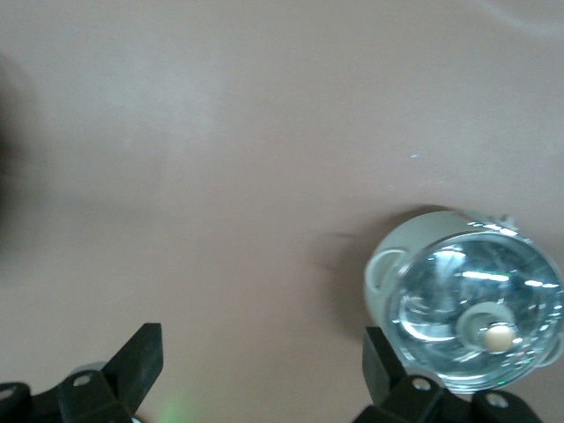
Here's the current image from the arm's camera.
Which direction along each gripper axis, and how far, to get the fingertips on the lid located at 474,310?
Right 9.8 inches, down 3.2 inches, forward 10.2 inches.

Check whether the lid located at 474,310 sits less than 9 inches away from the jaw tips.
No.

